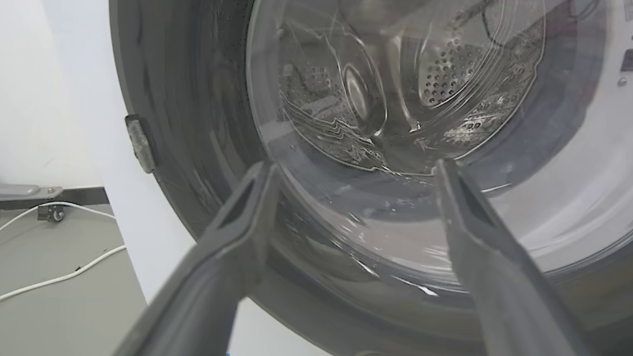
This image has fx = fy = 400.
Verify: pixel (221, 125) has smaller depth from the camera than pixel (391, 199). yep
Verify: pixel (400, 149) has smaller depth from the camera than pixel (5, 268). yep
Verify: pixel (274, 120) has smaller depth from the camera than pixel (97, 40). nope
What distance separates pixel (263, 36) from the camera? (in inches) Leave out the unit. 13.5
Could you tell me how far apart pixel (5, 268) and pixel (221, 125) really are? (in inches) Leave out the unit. 34.7
